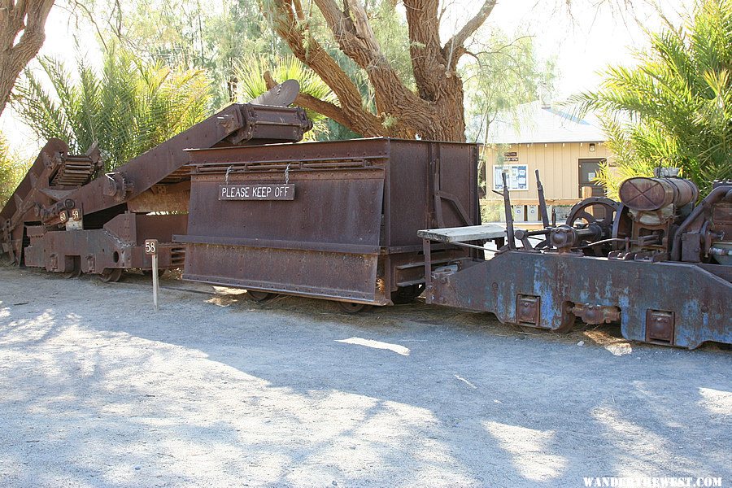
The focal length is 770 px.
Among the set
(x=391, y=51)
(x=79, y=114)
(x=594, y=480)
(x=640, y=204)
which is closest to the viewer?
(x=594, y=480)

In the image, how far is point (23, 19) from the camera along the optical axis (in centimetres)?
1187

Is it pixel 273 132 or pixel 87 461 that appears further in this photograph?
pixel 273 132

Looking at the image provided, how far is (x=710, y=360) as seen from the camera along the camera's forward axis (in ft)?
19.2

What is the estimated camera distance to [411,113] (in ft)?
35.4

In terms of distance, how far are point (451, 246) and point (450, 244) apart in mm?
55

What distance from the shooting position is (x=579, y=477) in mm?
3689

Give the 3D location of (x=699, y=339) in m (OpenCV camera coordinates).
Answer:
(2.56, 0.73, 5.93)

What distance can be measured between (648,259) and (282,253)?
389 cm

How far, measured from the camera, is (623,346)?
6422 mm

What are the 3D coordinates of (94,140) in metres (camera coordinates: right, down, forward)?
(-5.12, -1.96, 14.57)

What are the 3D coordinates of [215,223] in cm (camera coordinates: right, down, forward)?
(-178, -25, 916)

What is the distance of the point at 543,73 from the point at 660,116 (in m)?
5.23

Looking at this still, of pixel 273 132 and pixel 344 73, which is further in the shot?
pixel 344 73

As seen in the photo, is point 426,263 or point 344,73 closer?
point 426,263

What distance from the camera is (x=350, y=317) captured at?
322 inches

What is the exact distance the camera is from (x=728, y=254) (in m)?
6.24

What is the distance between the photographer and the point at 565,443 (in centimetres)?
418

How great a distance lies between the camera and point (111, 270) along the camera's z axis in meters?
11.5

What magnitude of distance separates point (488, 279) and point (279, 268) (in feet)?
8.23

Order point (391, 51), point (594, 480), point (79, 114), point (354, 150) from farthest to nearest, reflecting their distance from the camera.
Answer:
1. point (79, 114)
2. point (391, 51)
3. point (354, 150)
4. point (594, 480)

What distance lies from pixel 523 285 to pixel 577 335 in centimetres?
67

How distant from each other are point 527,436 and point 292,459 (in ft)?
4.38
